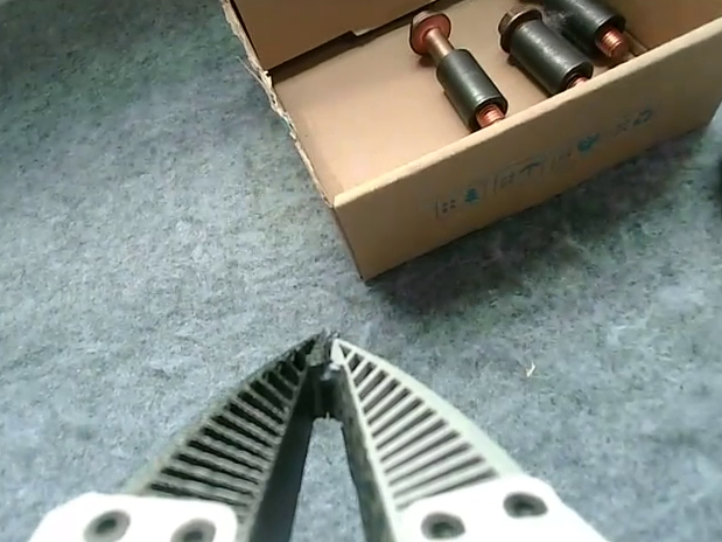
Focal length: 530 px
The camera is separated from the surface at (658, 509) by 6.0 inches.
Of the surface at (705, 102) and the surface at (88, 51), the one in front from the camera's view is the surface at (705, 102).
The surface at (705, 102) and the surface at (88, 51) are 12.9 inches apart.
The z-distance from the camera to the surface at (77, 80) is 12.2 inches.
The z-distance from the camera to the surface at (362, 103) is 9.8 inches.
